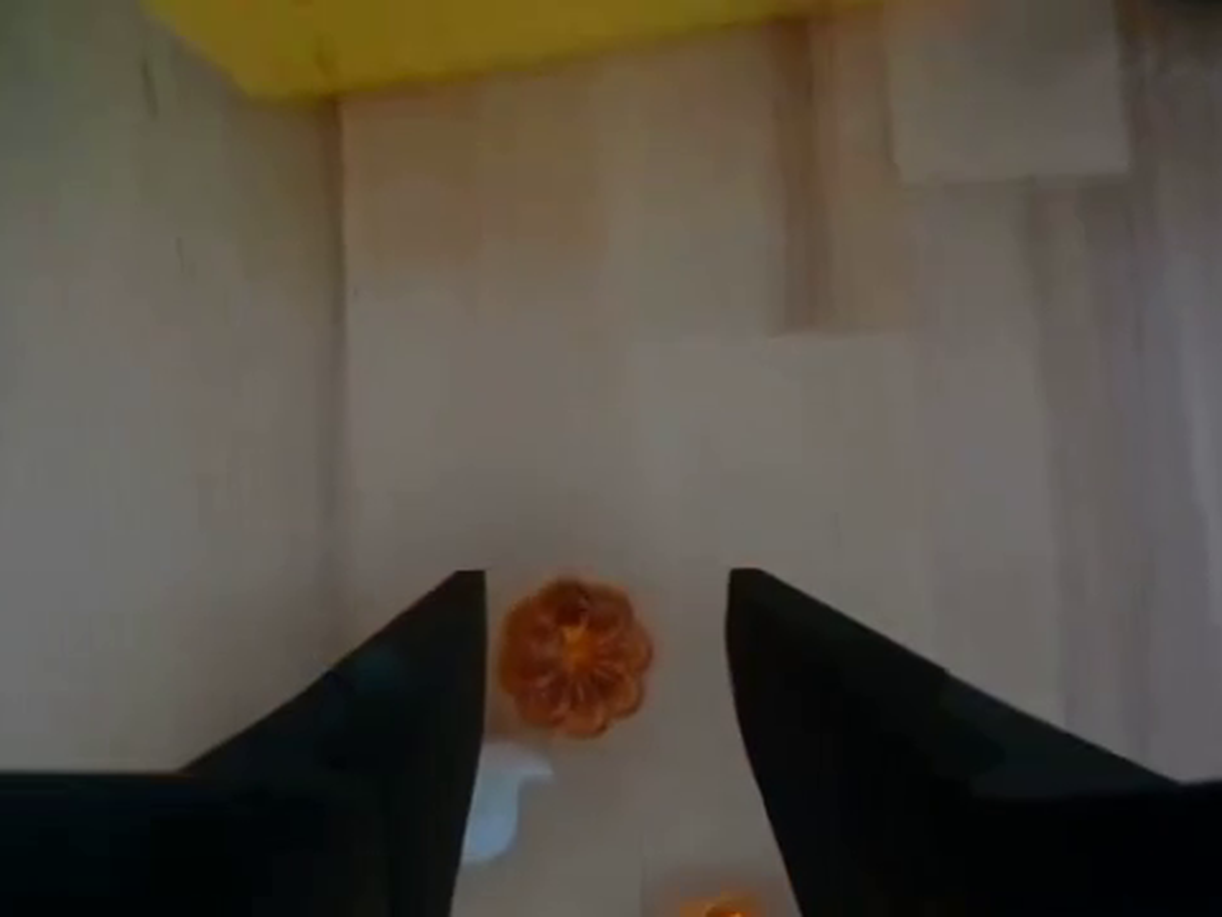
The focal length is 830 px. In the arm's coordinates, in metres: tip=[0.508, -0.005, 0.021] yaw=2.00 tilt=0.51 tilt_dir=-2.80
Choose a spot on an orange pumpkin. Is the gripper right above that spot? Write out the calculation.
Orange pumpkin: pixel (576, 655)
Spot straight below the gripper: (584, 599)
Error right in the image ~ -0.002 m
Error up in the image ~ -0.008 m
Image right, in the arm's axes = (cos(yaw), sin(yaw)) = (cos(2.00), sin(2.00)) = (-0.416, 0.909)
Image up, in the arm's axes = (-sin(yaw), cos(yaw)) = (-0.909, -0.416)
Move = error right * image right + error up * image up = -0.002 * (-0.416, 0.909) + (-0.008) * (-0.909, -0.416) = (0.008, 0.002) m
Goal = tip + move = (0.508, -0.005) + (0.008, 0.002) = (0.516, -0.003) m
Length of the move = sqrt(0.008**2 + 0.002**2) = 0.008 m
Lined up (within 0.02 m)? 0.008 < 0.02, so yes
